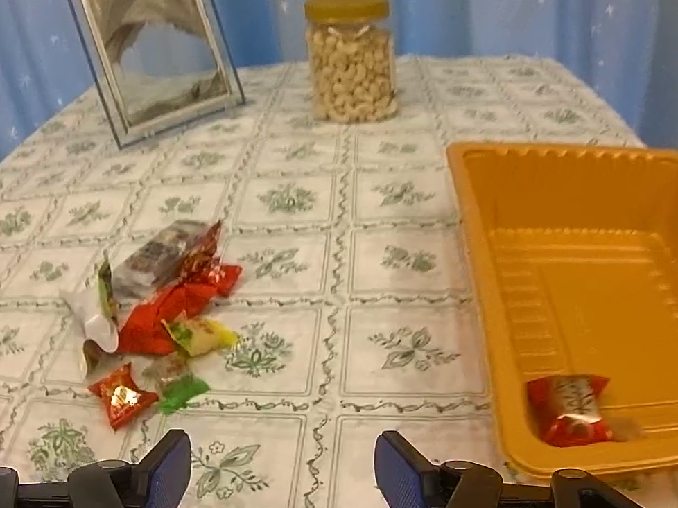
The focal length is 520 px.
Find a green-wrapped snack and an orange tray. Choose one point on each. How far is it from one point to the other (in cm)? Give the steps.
Green-wrapped snack: at (188, 387), depth: about 30.2 cm
Orange tray: at (612, 261), depth: about 33.2 cm
Gap across the image: about 31.4 cm
Depth gap = 33.2 - 30.2 = 3.0 cm
Total distance = sqrt(gap across the image^2 + depth gap^2) = sqrt(31.4^2 + 3.0^2) = 31.5 cm
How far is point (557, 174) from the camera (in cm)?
34.4
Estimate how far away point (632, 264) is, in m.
0.326
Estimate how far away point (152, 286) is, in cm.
36.5
